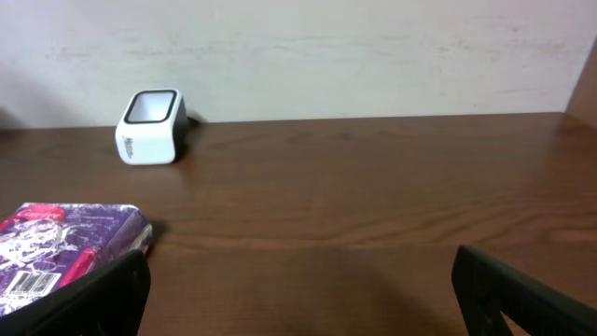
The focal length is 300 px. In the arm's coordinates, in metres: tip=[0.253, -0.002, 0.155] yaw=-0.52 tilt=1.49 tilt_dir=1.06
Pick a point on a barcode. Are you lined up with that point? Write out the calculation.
Barcode: pixel (32, 284)
Spot straight below the gripper: below the picture
Error right in the picture ≈ -0.202 m
Error up in the picture ≈ 0.084 m
Picture right, in the arm's axes = (cos(yaw), sin(yaw)) = (cos(-0.52), sin(-0.52)) = (0.868, -0.497)
Picture up, in the arm's axes = (-sin(yaw), cos(yaw)) = (0.497, 0.868)
Move = error right × picture right + error up × picture up = -0.202 × (0.868, -0.497) + 0.084 × (0.497, 0.868) = (-0.134, 0.173) m
New position = tip + move = (0.253, -0.002) + (-0.134, 0.173) = (0.119, 0.171) m
Length of the move = √((-0.134)² + 0.173²) = 0.219 m
Lined up (within 0.02 m)? 0.219 ≥ 0.02, so no
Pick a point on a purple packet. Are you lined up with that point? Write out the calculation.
Purple packet: pixel (62, 239)
Spot straight below the gripper: below the picture
Error right in the picture ≈ -0.206 m
Error up in the picture ≈ 0.125 m
Picture right, in the arm's axes = (cos(yaw), sin(yaw)) = (cos(-0.52), sin(-0.52)) = (0.868, -0.497)
Picture up, in the arm's axes = (-sin(yaw), cos(yaw)) = (0.497, 0.868)
Move = error right × picture right + error up × picture up = -0.206 × (0.868, -0.497) + 0.125 × (0.497, 0.868) = (-0.117, 0.211) m
New position = tip + move = (0.253, -0.002) + (-0.117, 0.211) = (0.136, 0.209) m
Length of the move = √((-0.117)² + 0.211²) = 0.241 m
Lined up (within 0.02 m)? 0.241 ≥ 0.02, so no
